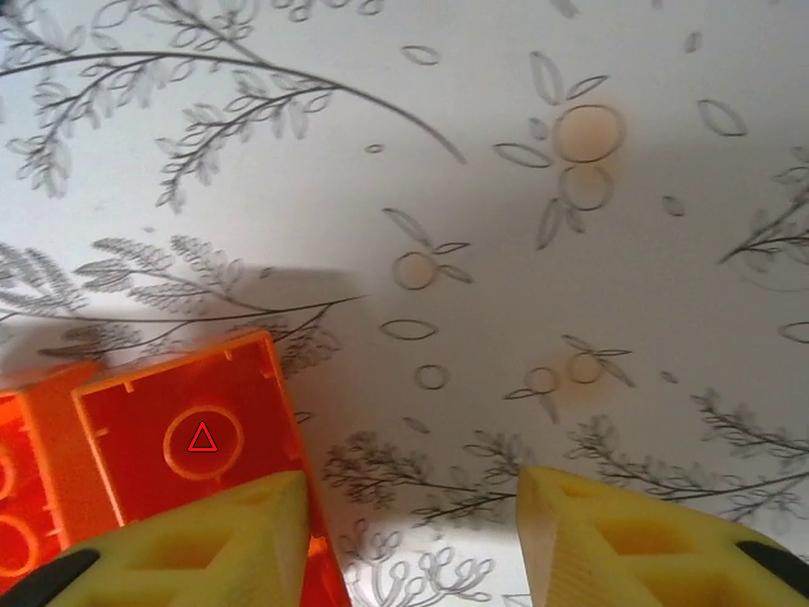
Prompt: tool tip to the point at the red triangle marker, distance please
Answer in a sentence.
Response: From the end effector fingertips to the point at the red triangle marker it is 45 mm.

